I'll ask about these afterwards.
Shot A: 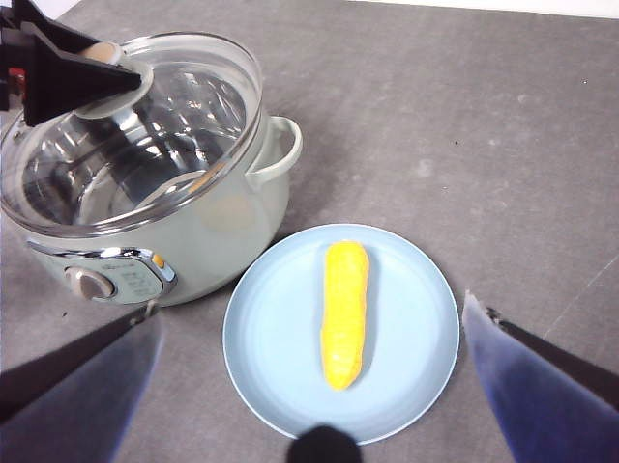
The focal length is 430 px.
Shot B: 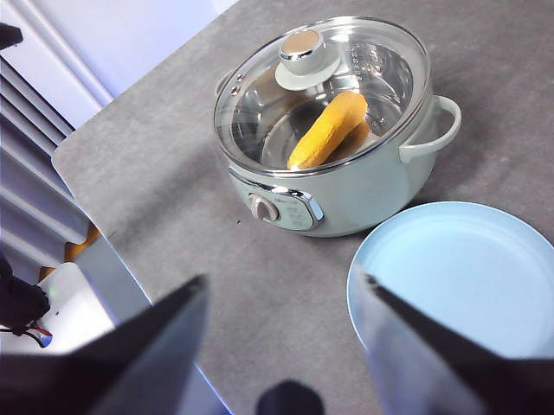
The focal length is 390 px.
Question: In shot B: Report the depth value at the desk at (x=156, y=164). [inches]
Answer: 26 inches.

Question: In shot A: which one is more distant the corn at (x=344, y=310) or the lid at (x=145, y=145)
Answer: The lid.

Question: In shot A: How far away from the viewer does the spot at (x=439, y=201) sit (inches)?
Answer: 18 inches.

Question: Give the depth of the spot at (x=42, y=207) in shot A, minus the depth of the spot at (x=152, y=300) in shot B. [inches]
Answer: -5 inches.

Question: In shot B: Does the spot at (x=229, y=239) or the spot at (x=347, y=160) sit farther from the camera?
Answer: The spot at (x=229, y=239).

